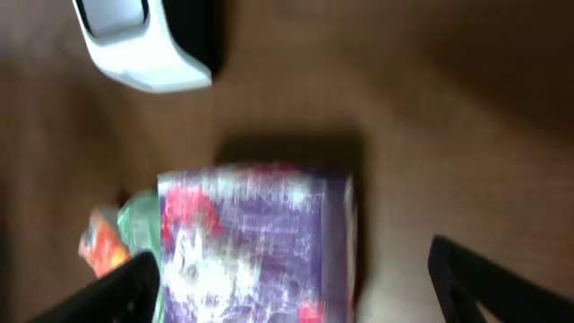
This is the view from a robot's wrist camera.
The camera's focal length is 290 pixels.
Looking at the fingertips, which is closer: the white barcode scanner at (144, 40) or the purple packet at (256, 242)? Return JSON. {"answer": "purple packet"}
